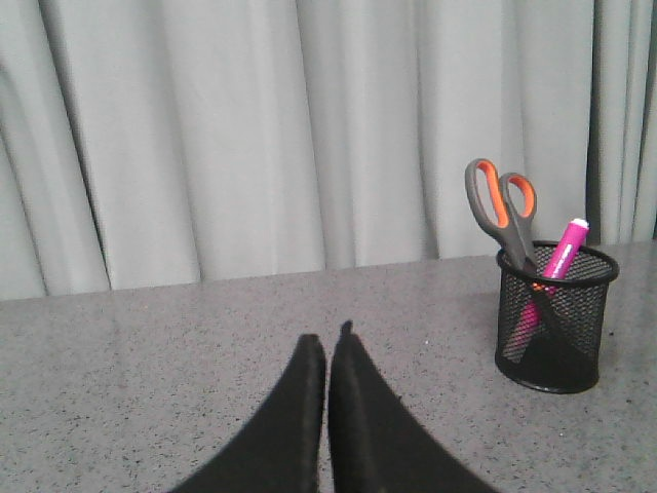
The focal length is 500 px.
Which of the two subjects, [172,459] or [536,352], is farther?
[536,352]

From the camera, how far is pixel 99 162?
557mm

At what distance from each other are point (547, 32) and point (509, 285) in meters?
0.395

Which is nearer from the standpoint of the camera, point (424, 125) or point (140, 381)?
point (140, 381)

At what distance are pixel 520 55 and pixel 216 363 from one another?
0.518m

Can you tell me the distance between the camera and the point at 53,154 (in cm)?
54.9

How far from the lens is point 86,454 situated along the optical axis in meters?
0.352

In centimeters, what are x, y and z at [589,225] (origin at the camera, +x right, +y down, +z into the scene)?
(37.2, -0.1, 72.8)

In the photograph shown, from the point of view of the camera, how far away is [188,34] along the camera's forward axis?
0.570 metres

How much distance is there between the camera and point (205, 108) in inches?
23.43

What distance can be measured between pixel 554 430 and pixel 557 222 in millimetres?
427

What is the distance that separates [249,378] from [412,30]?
16.96 inches

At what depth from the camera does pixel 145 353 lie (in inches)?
18.58

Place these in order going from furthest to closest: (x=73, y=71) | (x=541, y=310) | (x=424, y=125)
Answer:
(x=424, y=125) > (x=73, y=71) > (x=541, y=310)

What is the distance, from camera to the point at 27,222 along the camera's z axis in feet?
1.902

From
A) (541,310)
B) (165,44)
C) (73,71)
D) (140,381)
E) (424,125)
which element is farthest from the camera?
(424,125)

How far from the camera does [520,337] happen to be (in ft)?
1.313

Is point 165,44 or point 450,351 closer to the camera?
point 450,351

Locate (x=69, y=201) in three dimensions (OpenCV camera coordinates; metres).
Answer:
(-0.289, -0.027, 0.568)

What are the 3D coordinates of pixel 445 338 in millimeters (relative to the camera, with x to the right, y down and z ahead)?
(109, 106, 479)

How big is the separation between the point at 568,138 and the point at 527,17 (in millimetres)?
165

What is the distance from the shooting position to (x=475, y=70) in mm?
595

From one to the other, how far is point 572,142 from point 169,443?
60.4cm
